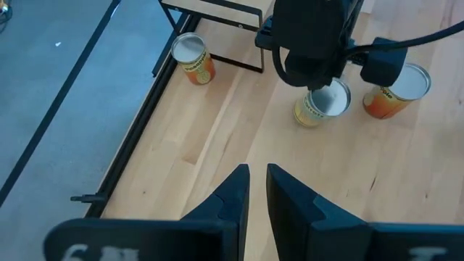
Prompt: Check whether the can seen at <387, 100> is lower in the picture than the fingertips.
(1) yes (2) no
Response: (2) no

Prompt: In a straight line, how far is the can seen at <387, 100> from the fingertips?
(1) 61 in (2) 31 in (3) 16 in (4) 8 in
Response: (3) 16 in

